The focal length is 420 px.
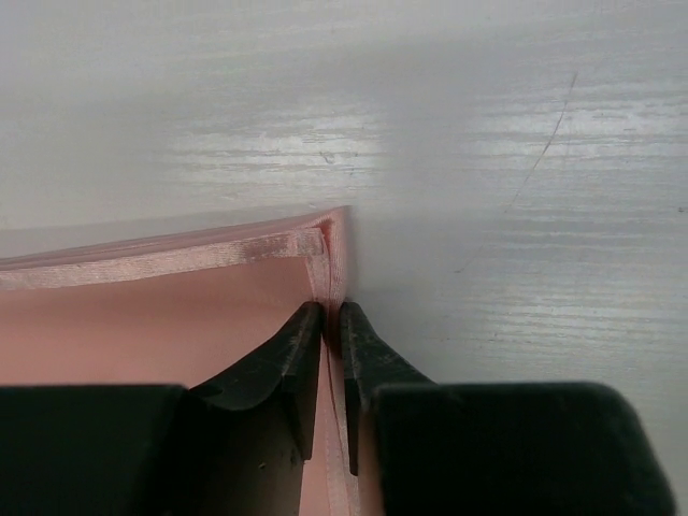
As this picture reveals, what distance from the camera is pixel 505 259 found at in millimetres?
136

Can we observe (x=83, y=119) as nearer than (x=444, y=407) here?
No

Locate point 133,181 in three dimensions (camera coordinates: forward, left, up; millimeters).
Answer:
(149, 76, 30)

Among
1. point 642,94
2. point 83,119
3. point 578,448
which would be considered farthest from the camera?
point 83,119

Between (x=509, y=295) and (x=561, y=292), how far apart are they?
0.65 inches

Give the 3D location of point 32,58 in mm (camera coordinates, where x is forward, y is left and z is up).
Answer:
(143, 108, 71)

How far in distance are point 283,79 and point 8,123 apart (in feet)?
0.34

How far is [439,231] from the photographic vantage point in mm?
137

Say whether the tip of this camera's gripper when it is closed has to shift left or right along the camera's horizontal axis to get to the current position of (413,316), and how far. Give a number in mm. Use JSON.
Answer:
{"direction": "right", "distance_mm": 29}

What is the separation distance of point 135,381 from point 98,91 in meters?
0.11

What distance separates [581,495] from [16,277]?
190 millimetres

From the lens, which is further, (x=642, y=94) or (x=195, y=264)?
(x=195, y=264)

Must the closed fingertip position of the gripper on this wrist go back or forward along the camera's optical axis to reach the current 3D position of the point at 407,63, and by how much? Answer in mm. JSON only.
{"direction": "back", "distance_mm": 24}

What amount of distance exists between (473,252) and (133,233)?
0.398 ft

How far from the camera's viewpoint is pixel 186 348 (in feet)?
0.53

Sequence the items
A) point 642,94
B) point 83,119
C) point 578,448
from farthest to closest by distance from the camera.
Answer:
1. point 83,119
2. point 642,94
3. point 578,448

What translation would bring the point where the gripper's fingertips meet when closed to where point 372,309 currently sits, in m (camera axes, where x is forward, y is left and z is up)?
(-0.002, -0.015, 0.001)

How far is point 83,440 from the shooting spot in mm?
31

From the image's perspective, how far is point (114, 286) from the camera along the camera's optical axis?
0.16m

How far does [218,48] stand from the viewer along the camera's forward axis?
133 mm

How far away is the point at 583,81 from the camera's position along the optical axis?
120 mm

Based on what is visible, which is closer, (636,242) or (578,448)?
(578,448)

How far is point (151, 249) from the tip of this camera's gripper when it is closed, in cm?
6.8

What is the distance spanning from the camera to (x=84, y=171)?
0.495 feet

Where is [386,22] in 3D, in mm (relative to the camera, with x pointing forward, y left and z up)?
(124, -12, 72)

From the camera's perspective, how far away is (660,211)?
0.13m

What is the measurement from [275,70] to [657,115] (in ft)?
0.37
